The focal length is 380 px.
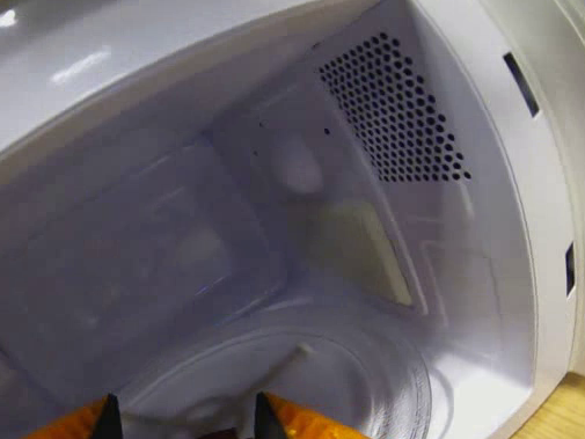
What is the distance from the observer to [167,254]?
28.2cm

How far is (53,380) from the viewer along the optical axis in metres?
0.241

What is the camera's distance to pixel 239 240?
1.009 feet

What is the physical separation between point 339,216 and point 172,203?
5.79 inches

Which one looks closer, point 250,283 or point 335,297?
point 335,297

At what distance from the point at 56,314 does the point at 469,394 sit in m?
0.291

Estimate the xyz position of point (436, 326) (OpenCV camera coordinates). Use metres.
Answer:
(0.076, 0.057, 0.170)

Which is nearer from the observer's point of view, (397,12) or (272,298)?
(397,12)

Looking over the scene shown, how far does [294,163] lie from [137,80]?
0.149 metres

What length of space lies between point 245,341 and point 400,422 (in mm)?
148

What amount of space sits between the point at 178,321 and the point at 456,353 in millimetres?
224

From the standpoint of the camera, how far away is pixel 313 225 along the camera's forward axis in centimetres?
22.8

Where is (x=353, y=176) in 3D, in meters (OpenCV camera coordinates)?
(0.027, -0.021, 0.160)

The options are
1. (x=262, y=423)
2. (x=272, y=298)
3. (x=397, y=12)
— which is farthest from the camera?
(x=272, y=298)

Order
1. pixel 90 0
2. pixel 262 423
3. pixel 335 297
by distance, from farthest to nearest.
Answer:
pixel 335 297
pixel 262 423
pixel 90 0

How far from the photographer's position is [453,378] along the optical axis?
6.05 inches

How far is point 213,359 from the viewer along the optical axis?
0.841ft

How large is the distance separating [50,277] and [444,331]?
0.889 ft

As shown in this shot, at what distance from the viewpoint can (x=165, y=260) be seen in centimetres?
28.2

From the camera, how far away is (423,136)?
111mm

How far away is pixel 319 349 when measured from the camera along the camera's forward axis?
0.731 ft

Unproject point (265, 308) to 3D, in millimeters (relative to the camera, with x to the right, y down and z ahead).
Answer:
(-19, 81, 290)

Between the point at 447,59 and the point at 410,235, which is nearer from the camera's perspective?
the point at 447,59
